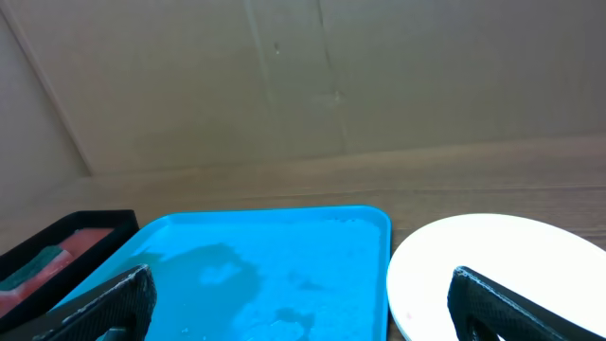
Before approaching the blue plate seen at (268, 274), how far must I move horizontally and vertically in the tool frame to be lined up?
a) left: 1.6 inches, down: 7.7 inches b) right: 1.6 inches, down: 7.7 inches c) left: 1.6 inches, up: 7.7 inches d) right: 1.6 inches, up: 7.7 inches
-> a) left: 1.6 inches, down: 7.7 inches
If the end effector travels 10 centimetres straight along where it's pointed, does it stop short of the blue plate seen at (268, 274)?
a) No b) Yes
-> b) Yes
